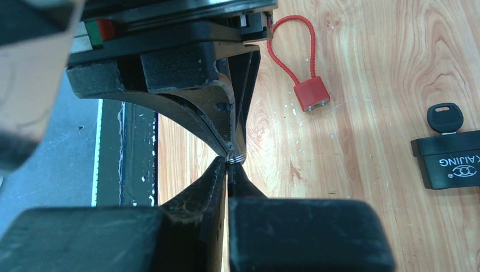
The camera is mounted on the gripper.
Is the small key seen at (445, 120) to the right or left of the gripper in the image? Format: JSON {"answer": "right"}
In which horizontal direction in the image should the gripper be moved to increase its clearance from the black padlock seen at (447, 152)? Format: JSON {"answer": "left"}
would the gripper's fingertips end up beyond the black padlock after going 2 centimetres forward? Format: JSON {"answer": false}
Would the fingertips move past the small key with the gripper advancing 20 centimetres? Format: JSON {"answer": true}
